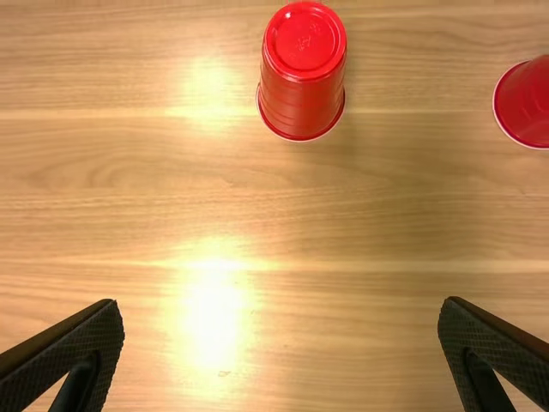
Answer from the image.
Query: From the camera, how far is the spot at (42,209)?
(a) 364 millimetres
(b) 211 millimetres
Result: (a)
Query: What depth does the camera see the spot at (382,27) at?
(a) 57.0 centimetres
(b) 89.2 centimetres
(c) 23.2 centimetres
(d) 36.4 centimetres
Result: (d)
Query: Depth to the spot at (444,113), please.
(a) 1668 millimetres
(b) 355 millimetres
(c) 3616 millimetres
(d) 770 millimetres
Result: (b)
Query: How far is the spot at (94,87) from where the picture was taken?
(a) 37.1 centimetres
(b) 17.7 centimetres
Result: (a)
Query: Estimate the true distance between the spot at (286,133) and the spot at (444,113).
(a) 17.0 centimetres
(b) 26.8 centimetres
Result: (a)
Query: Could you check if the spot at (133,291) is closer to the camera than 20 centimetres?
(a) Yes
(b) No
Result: (b)
